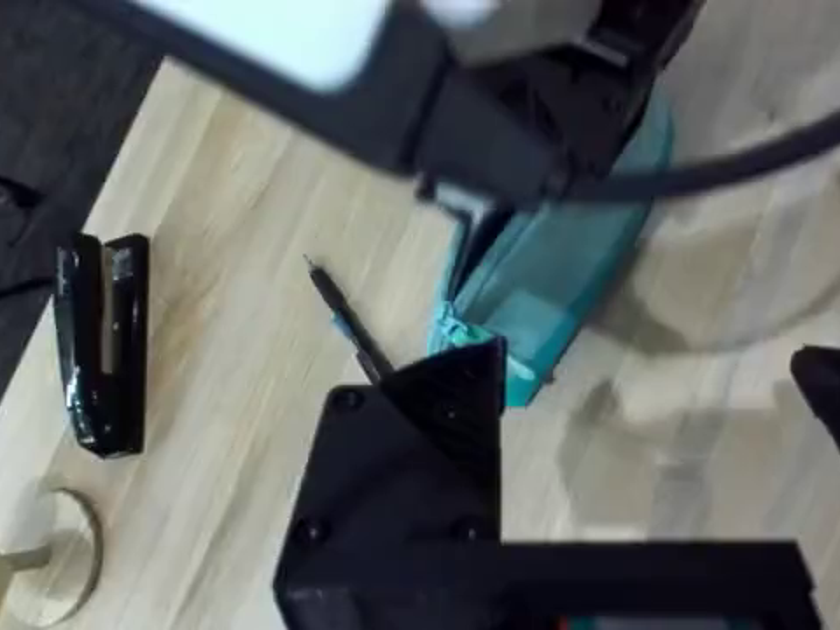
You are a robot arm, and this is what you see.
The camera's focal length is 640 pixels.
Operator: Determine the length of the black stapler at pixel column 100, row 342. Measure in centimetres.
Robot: 16.7 cm.
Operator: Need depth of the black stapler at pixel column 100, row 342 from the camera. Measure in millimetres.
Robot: 499 mm.
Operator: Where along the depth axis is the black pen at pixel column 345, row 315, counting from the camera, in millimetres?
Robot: 463 mm.
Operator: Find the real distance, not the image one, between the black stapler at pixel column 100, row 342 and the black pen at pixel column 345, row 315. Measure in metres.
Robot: 0.205 m.
